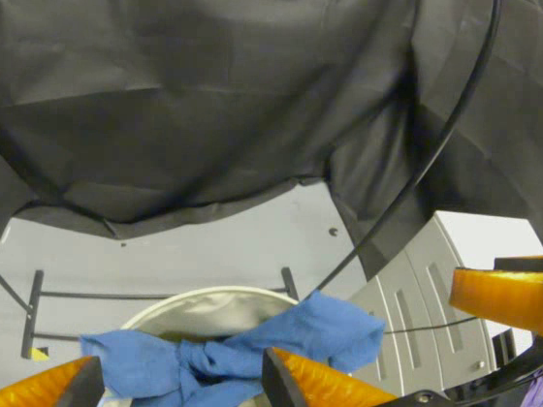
The black cloth wall at pixel [163, 75] is at a depth of 783 mm.
Looking at the point at [214, 204] and the point at [353, 95], the one further back is the point at [214, 204].
Comparing how far the point at [71, 95] and the point at [264, 197] are from the camera, the farther is the point at [264, 197].
Between the point at [396, 137] and the point at [262, 78], the object deeper in the scene is the point at [396, 137].
